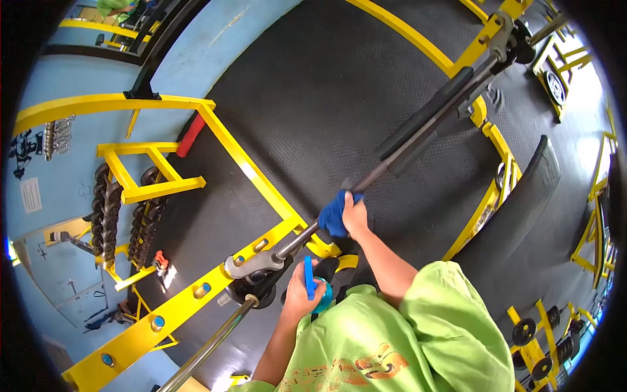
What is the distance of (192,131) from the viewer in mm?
1249

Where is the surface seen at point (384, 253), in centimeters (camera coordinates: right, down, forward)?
(15.2, 12.0, 41.4)

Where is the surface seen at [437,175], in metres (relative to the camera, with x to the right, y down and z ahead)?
(0.688, -0.127, 0.975)

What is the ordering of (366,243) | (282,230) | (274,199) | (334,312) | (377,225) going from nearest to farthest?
(334,312), (366,243), (282,230), (274,199), (377,225)

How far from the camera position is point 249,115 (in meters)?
1.202

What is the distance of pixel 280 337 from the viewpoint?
0.331 metres

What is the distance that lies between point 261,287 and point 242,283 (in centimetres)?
9.8

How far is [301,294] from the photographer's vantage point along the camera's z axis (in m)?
0.380

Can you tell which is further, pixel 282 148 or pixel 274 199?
pixel 282 148

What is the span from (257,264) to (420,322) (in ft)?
1.629

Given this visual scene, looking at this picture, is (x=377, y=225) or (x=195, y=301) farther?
(x=377, y=225)

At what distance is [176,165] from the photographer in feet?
4.519

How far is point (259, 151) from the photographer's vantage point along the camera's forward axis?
1.243 meters

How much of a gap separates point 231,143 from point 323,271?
867mm

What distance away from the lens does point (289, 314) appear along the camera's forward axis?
0.356 m

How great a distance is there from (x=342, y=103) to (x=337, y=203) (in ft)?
2.453

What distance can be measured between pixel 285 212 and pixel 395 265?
749mm

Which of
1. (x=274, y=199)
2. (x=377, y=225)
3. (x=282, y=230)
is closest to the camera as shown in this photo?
(x=282, y=230)

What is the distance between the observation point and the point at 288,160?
3.934ft

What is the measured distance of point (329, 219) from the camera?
56.3cm

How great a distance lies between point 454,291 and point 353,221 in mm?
306

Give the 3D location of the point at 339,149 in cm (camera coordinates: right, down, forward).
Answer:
(13.8, -27.8, 112.2)

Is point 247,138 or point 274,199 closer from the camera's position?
point 274,199
